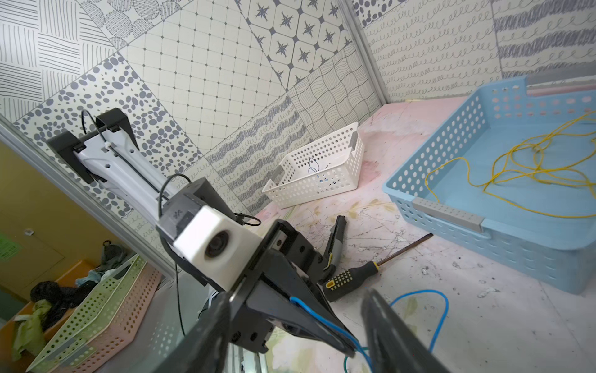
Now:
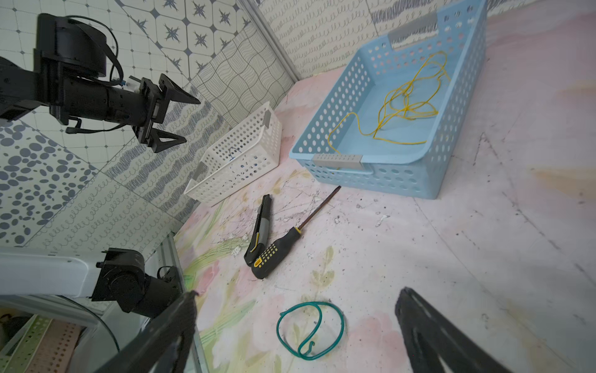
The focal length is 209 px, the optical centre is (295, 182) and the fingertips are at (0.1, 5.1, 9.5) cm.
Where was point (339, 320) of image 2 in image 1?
out of view
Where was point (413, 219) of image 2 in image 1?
[535, 307]
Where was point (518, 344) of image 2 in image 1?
out of view
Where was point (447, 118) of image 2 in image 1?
out of view
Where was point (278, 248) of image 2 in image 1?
[353, 278]
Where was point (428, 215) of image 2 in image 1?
[562, 311]
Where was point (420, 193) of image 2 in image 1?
[554, 280]
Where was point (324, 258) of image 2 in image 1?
[405, 308]
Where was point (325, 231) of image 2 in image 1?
[408, 278]
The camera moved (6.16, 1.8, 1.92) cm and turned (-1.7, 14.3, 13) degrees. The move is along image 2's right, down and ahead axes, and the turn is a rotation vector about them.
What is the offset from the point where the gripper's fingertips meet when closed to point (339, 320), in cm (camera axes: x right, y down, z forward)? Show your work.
Match in image 1: out of view, so can't triangulate
Depth ≈ 23.2 cm
Right of the camera ≈ 4.9 cm
Down from the camera ≈ 14.4 cm
From the fingertips = (right, down, depth) − fingertips = (4.9, 14.4, 23.2) − (0.1, 5.1, 9.5) = (4.8, 9.3, 13.7) cm
Between the fingers? no
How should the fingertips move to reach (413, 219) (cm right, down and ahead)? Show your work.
Match in image 1: (535, 307)
Lens distortion: small
With the camera's turn undone = (535, 307) rotated by (1.7, -14.3, -13) degrees = (453, 235)
Shift in x = 453 − 413 = 40 px
Pixels from centre = 453 − 295 = 158 px
Depth = (focal length × move right − pixels from centre × move ahead) ÷ shift = (209 × 6.16 − 158 × 1.92) ÷ 40 = (1287.44 − 303.36) ÷ 40 = 984.08 ÷ 40 = 24.6 cm
Right of the camera ≈ 13.9 cm
Down from the camera ≈ 4.1 cm
From the fingertips = (right, down, depth) − fingertips = (13.9, 4.1, 24.6) − (0.1, 5.1, 9.5) = (13.8, -1.0, 15.1) cm
Between the fingers? no
